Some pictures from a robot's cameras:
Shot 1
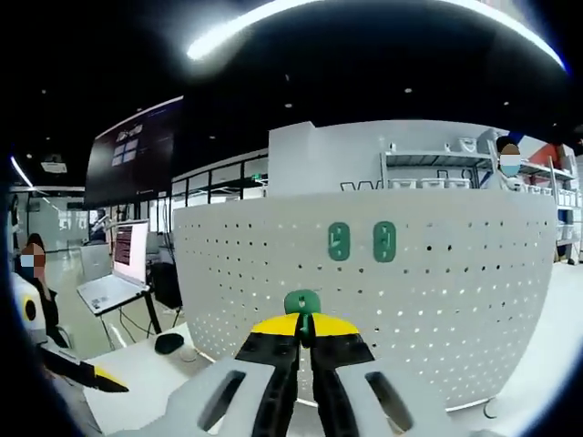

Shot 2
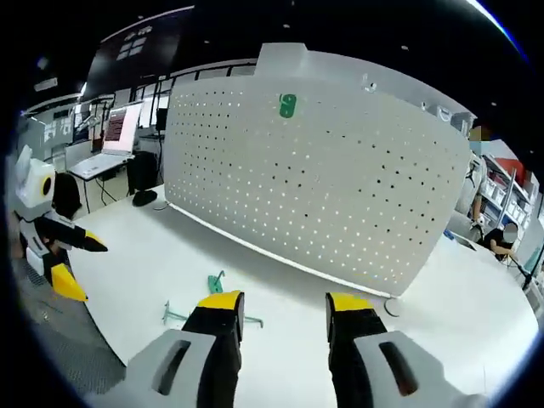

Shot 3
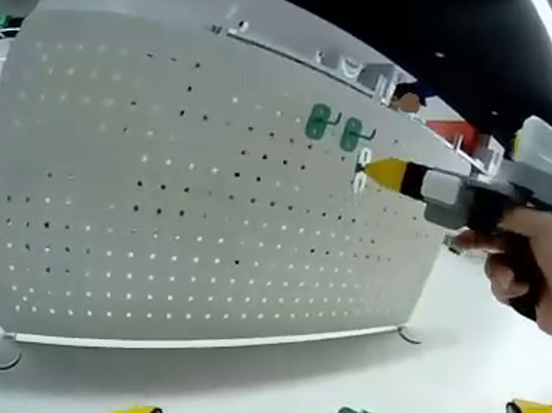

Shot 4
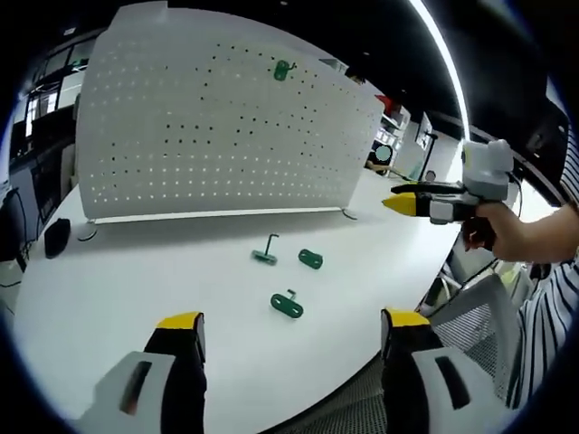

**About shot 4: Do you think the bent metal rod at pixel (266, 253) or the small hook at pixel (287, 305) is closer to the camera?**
The small hook.

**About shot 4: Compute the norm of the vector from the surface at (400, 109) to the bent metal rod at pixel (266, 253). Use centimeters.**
Roughly 497.3 cm.

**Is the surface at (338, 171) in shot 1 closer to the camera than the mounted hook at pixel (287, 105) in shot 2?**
Nope.

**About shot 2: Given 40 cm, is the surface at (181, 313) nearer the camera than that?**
Yep.

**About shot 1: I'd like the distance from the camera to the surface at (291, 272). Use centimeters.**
Roughly 24.4 cm.

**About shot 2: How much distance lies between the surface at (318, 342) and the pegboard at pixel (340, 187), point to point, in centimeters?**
Roughly 26.2 cm.

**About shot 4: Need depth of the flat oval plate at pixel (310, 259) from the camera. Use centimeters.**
Roughly 32.7 cm.

